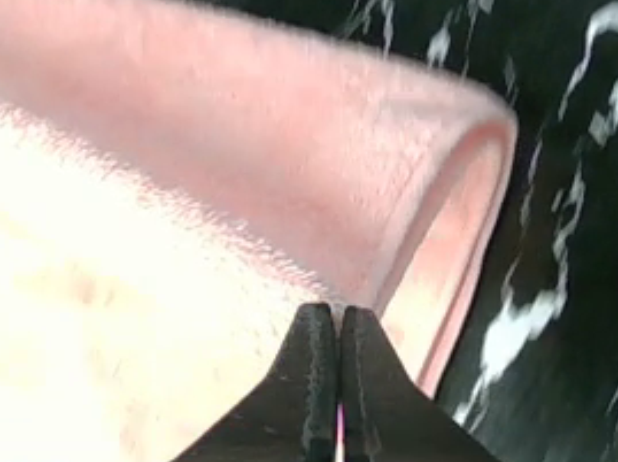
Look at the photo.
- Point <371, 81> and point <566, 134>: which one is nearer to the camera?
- point <371, 81>
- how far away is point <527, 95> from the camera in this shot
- approx. 25 cm
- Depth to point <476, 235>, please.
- approx. 22 cm
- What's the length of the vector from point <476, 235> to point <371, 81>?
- approx. 5 cm
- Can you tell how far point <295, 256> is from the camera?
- approx. 17 cm
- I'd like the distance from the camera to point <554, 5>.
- approx. 25 cm
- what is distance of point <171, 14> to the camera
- approx. 23 cm
